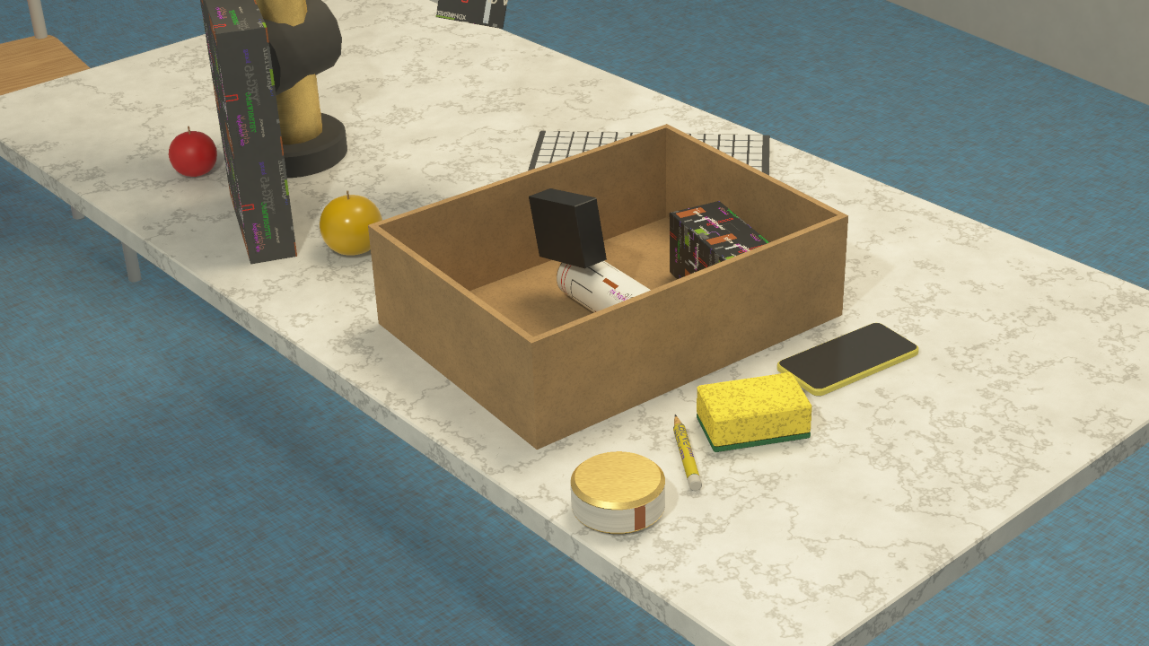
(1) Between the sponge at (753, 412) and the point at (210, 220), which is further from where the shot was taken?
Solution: The point at (210, 220)
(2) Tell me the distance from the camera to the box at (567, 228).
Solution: 1.74m
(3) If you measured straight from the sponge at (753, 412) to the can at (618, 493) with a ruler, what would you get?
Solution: 0.17m
